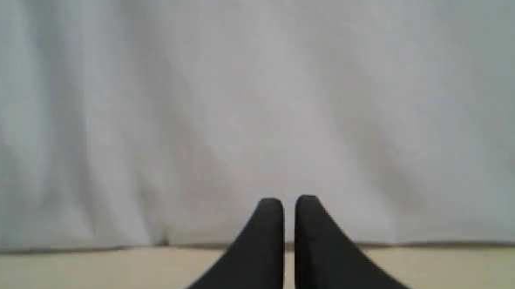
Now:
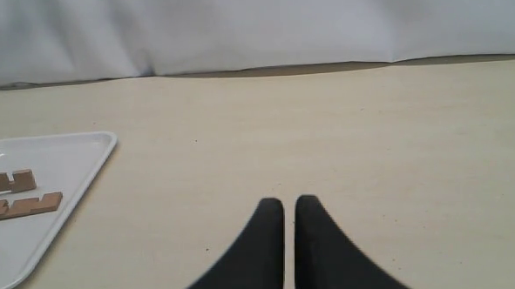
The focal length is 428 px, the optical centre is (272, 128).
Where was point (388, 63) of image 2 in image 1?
[390, 246]
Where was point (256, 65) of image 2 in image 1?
hidden
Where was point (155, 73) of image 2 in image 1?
[169, 243]
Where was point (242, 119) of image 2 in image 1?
out of view
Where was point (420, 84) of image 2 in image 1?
[422, 270]
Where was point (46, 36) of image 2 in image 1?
[73, 206]
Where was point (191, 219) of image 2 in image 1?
out of view
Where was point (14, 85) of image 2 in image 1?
[33, 251]
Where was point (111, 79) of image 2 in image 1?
[126, 248]
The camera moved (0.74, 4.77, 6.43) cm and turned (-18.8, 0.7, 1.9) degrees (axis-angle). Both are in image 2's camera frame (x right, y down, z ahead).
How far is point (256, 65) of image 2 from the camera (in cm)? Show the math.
In image 1: hidden, so can't triangulate
Depth by eye ≈ 70.8 cm
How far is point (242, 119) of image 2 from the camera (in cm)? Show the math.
In image 1: out of view, so can't triangulate
Depth by eye ≈ 58.6 cm
